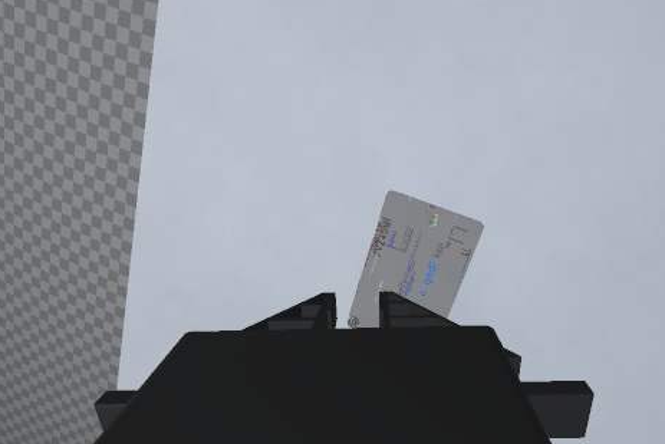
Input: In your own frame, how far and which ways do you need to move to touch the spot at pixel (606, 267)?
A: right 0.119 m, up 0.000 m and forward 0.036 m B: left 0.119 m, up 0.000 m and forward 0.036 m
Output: A
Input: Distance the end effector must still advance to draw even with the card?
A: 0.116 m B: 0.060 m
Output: B
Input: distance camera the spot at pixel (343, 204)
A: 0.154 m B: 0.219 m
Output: B
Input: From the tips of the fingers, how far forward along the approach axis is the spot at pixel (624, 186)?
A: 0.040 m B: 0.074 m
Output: A
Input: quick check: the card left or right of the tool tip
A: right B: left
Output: A
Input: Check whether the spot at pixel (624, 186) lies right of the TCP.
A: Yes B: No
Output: A
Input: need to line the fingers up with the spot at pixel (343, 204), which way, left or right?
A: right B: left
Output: B
